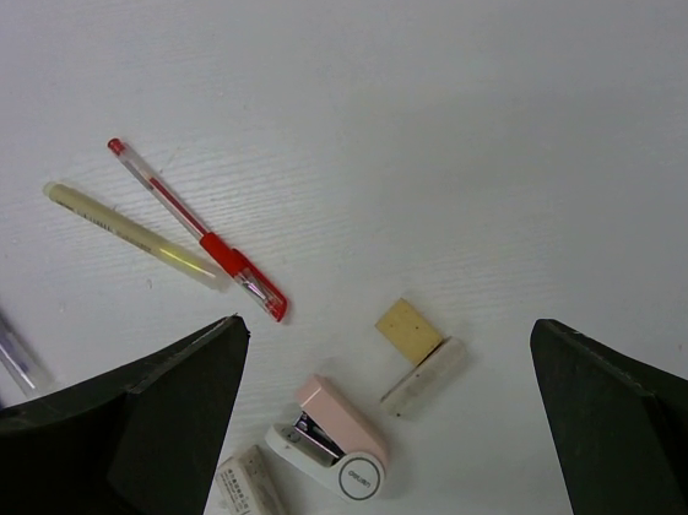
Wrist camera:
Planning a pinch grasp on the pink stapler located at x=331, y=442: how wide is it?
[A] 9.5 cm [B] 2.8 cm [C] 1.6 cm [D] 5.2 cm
D
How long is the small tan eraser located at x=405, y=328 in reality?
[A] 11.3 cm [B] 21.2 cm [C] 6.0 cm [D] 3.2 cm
D
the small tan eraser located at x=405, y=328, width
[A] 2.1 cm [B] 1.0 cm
A
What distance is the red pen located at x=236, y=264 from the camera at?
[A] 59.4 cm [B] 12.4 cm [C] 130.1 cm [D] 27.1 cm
D
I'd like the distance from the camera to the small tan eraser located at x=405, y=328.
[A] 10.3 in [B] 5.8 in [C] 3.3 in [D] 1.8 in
A
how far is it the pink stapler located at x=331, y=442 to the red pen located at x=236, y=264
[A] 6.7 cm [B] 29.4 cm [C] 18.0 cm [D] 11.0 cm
D
